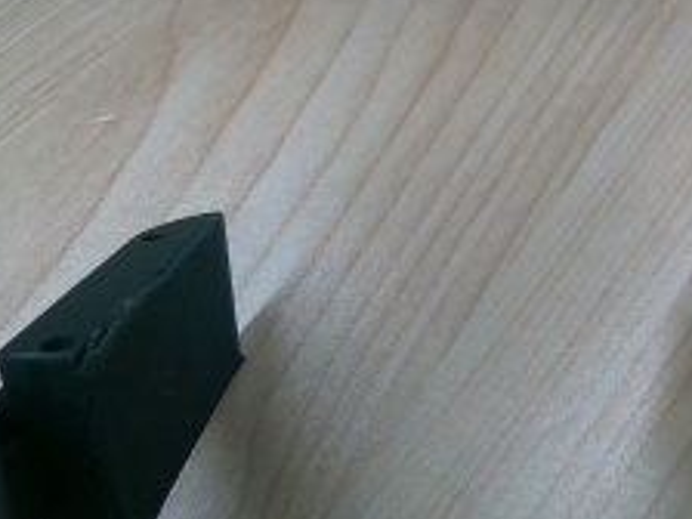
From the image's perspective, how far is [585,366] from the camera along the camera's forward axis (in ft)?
0.319

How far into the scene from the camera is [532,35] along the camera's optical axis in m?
0.125

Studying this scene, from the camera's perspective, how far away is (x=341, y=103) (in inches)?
4.84

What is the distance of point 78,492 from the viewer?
68 millimetres

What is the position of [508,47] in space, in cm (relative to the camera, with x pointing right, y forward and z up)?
(3.1, 12.4, 4.0)

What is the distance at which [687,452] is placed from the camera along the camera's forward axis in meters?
0.090

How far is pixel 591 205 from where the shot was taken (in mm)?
108

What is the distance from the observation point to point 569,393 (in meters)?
0.096

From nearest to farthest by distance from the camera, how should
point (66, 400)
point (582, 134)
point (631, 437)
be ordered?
point (66, 400)
point (631, 437)
point (582, 134)

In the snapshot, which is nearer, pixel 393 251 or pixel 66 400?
pixel 66 400

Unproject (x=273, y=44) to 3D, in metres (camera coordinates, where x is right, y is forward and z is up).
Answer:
(-0.013, 0.131, 0.041)

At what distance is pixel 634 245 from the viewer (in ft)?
0.341

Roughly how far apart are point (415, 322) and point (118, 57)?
7.8 centimetres

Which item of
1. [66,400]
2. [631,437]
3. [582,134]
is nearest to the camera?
[66,400]

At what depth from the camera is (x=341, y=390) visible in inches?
3.98

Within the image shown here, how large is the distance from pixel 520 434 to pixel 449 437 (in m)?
0.010

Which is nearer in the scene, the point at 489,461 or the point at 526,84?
the point at 489,461

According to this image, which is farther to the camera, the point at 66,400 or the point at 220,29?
the point at 220,29

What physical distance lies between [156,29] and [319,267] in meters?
0.062

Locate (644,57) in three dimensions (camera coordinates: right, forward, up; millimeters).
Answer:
(56, 120, 38)

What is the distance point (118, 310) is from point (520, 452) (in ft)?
0.187

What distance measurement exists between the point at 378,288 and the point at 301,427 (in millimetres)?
24

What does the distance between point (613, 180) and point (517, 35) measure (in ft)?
0.118
